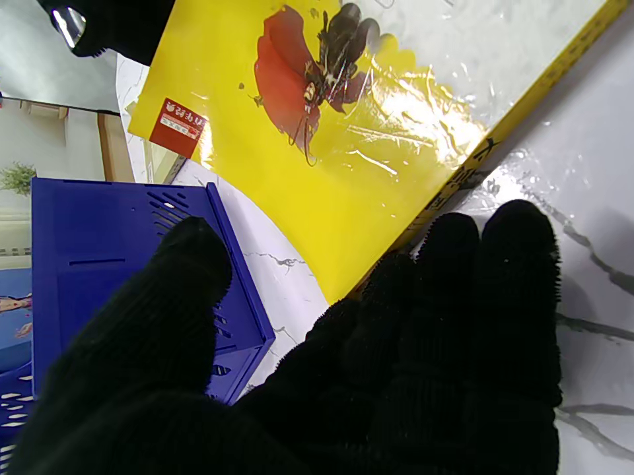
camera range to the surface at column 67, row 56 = 1995 millimetres
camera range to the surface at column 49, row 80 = 1812 millimetres
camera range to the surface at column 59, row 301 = 211 millimetres
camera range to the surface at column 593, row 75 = 89 millimetres
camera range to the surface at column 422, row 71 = 126 millimetres
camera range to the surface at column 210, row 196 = 314 millimetres
